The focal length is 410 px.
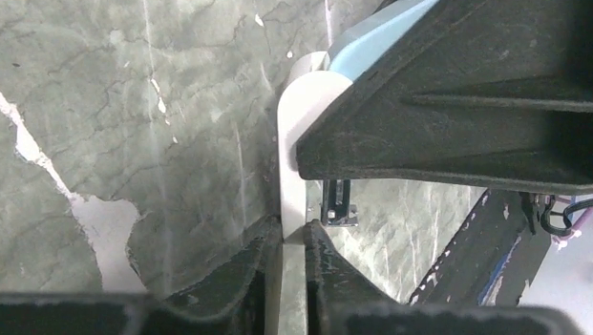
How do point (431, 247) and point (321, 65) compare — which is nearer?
point (321, 65)

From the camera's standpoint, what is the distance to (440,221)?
0.245 meters

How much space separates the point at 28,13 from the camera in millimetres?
104

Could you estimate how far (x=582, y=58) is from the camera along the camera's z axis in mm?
99

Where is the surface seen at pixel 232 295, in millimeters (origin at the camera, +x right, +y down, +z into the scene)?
(-12, 25, 80)

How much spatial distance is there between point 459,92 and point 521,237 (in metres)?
0.275

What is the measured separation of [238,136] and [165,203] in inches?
1.36

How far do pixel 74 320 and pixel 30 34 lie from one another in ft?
0.316

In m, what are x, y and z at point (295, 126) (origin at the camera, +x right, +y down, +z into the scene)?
(0.000, -0.012, 0.124)

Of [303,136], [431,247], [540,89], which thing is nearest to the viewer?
[540,89]

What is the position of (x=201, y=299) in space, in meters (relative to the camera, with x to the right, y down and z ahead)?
(-0.018, 0.025, 0.077)

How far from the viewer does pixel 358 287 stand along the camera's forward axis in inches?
3.30

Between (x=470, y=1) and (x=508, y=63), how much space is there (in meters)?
0.021

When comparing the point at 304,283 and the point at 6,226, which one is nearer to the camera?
the point at 6,226

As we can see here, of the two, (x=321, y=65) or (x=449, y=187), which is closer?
(x=321, y=65)

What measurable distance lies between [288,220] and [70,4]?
8.6 centimetres

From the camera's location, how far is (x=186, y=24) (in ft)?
0.433

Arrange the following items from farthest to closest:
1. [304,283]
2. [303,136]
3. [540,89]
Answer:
[304,283] > [303,136] > [540,89]

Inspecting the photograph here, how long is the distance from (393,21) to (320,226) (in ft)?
0.217

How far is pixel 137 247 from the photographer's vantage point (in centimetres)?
12.3

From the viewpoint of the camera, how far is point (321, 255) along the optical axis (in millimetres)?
105

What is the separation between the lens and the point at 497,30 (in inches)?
3.85

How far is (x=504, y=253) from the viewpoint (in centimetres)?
31.0
